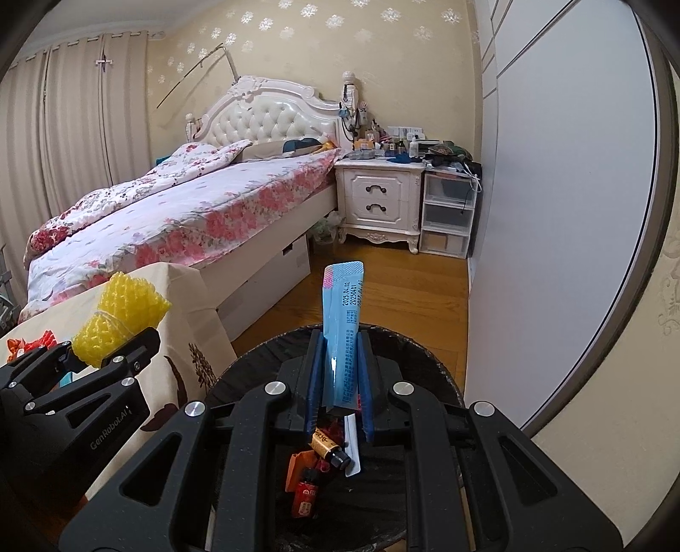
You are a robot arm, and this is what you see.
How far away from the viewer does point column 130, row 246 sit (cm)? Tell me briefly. Point column 130, row 246 sits 52.3 cm from the camera.
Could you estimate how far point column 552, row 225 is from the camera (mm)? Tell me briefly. The depth of point column 552, row 225 is 328 mm.
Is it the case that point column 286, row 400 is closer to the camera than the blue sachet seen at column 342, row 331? Yes.
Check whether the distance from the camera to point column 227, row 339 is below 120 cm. Yes.
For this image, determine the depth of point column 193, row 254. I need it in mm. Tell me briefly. Relative to the camera, point column 193, row 254 sits at a depth of 719 mm.
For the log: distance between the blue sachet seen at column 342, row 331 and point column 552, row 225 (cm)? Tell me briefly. Straight-line distance, the blue sachet seen at column 342, row 331 to point column 552, row 225: 42.5 cm.
